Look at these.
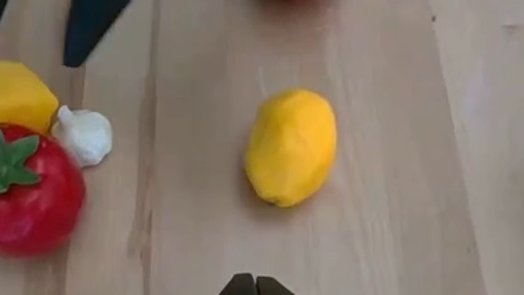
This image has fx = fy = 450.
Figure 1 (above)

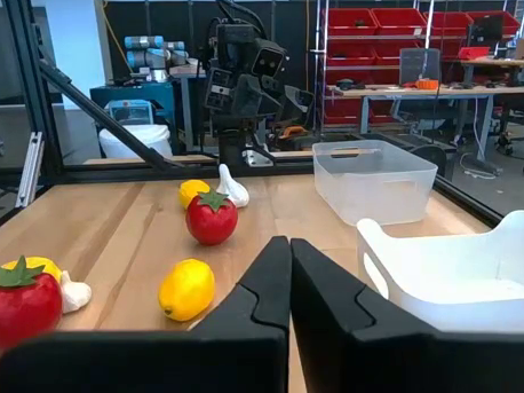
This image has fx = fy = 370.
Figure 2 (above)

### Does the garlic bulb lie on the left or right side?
left

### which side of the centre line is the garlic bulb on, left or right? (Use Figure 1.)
left

